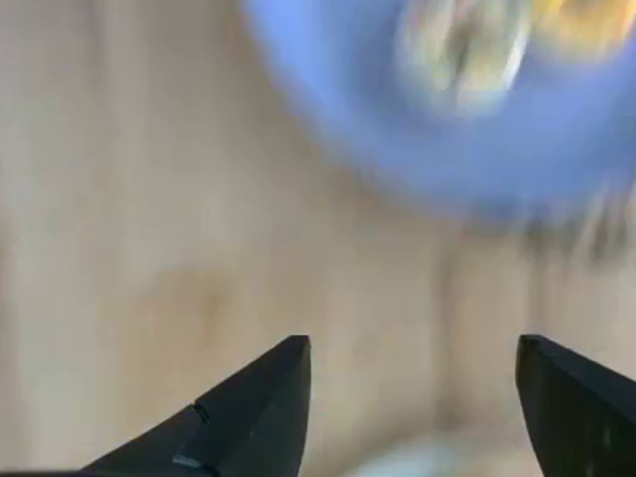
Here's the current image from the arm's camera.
The yellow donut seen at (588,16) lies roughly 0.157 meters from the fingertips.
